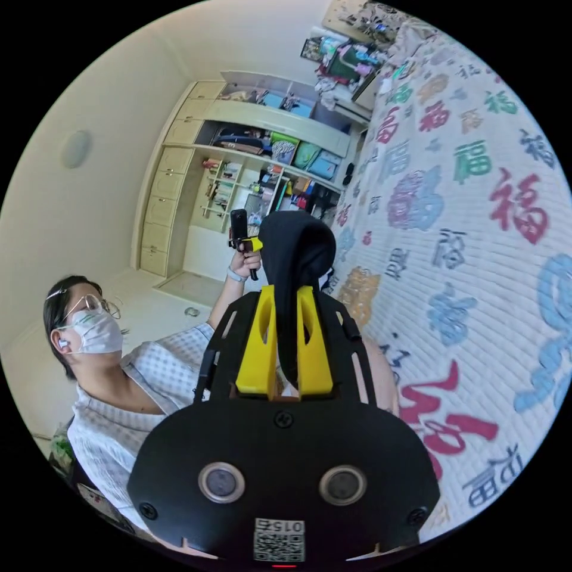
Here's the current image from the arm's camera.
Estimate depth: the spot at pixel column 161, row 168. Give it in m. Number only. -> 1.54
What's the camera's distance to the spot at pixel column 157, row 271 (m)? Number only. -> 2.12
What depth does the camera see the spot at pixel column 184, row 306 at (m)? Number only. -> 1.76
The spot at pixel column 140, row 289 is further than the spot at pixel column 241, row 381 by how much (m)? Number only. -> 1.61
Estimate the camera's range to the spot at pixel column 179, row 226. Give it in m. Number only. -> 2.05
